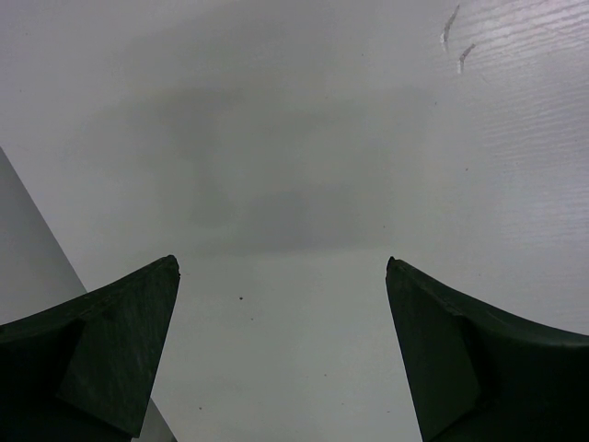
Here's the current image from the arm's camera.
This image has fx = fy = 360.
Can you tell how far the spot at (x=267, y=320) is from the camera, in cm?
31.0cm

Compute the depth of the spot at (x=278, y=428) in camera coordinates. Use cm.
37.7cm

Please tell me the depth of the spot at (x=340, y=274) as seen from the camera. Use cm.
26.9cm

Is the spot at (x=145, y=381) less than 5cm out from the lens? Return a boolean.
False

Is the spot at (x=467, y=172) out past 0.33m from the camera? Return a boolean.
False

